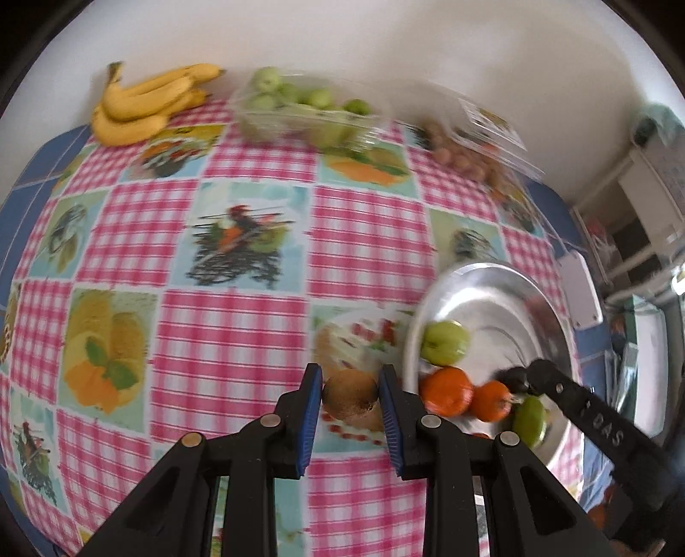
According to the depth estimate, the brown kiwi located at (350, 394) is 4.5 inches from the camera.
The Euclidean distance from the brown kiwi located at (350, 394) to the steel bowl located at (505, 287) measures 8.7 inches.
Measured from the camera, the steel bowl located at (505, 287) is 9.6 inches away.
